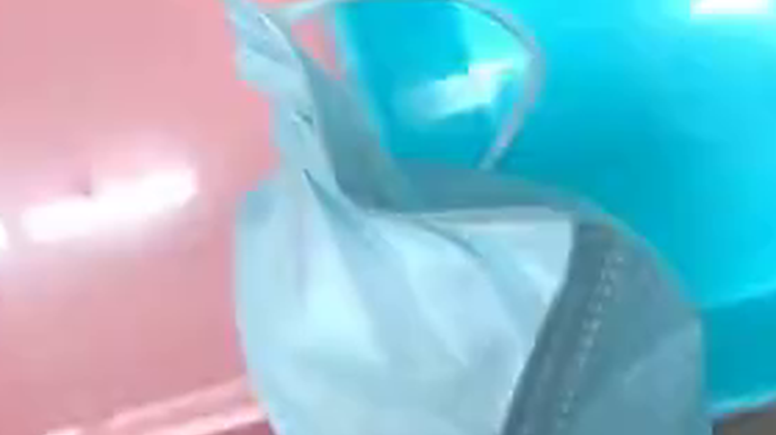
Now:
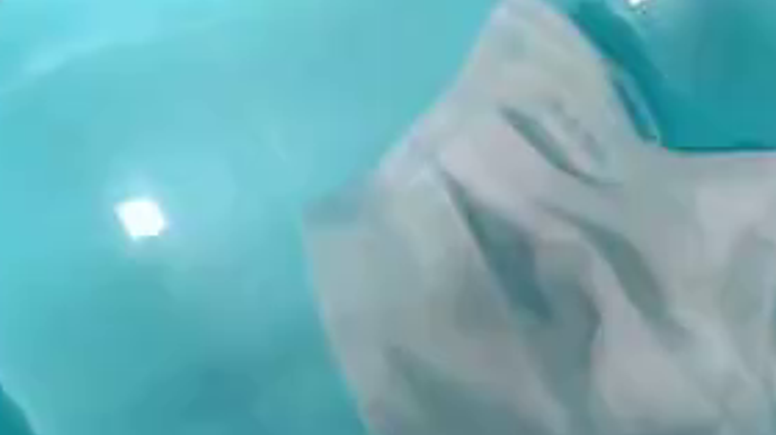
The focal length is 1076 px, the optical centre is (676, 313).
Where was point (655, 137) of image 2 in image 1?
out of view
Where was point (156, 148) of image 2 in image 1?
out of view
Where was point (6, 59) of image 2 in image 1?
out of view
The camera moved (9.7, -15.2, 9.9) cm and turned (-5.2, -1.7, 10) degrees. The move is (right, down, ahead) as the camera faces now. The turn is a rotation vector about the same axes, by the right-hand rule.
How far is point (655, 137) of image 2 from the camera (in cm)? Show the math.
Match in image 1: out of view, so can't triangulate
Depth ~ 26.0 cm
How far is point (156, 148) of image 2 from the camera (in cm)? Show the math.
Match in image 1: out of view, so can't triangulate
Depth ~ 27.1 cm
